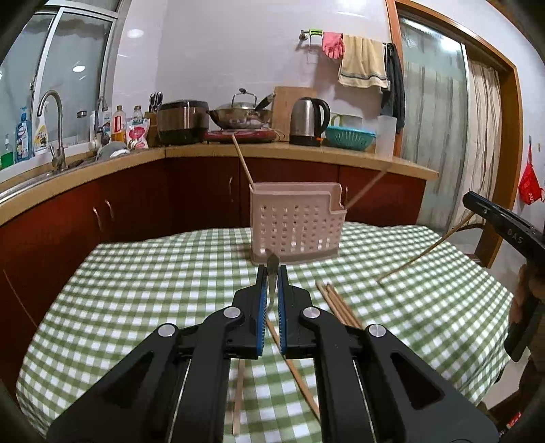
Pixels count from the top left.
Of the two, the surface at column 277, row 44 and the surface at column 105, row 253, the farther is the surface at column 277, row 44.
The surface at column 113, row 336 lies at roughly 199mm from the camera.
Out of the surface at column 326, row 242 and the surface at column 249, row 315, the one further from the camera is the surface at column 326, row 242.
